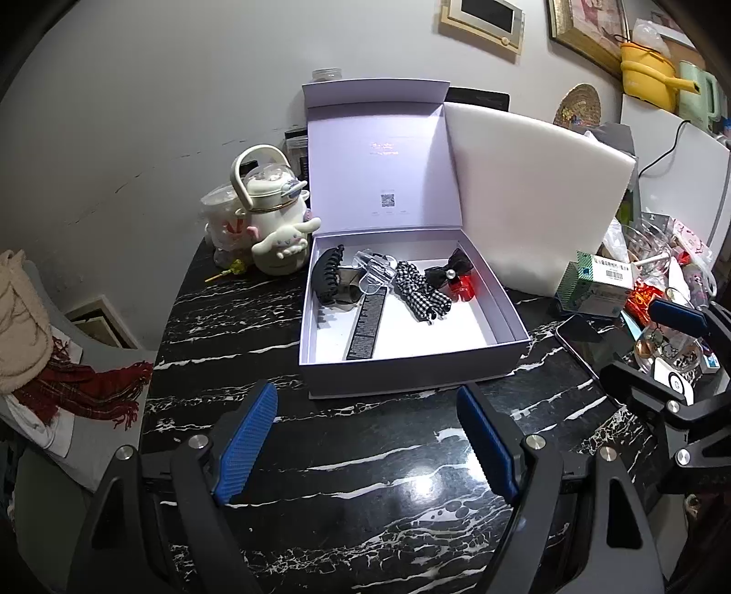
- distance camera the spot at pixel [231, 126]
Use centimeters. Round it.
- 45 cm
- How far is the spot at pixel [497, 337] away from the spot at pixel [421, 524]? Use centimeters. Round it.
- 22 cm
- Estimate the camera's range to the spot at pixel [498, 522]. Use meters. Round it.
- 0.17 m
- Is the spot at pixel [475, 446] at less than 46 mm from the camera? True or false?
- false
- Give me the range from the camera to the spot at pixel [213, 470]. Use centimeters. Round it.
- 6 cm
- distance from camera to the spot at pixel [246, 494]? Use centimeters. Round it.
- 20 cm
